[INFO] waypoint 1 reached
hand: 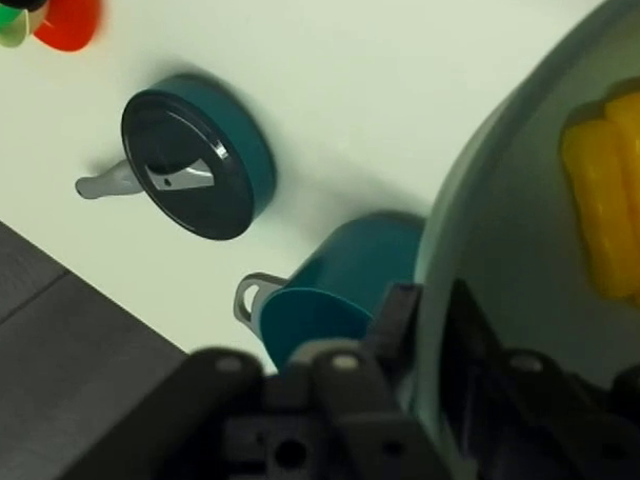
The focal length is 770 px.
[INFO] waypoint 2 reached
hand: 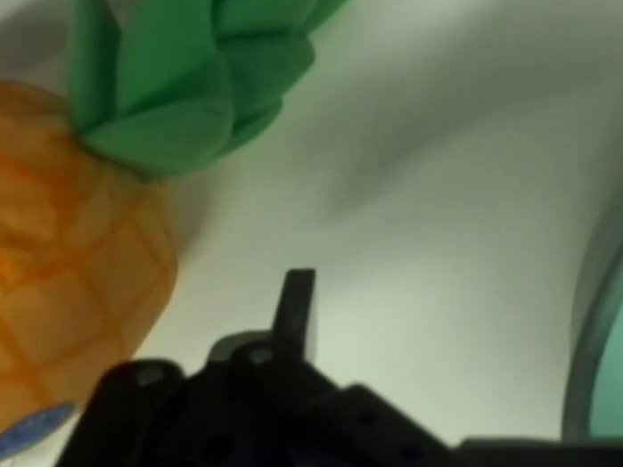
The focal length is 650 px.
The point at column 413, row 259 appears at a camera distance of 0.200 m.
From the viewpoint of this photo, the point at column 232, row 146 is 0.159 m away.
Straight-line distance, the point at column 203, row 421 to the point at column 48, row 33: 0.122 m.
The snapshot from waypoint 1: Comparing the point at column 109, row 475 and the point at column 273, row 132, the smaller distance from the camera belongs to the point at column 109, row 475.
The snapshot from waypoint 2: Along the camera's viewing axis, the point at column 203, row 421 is 0.115 m out.
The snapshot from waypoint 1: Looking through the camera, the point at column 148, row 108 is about 0.498 m away.
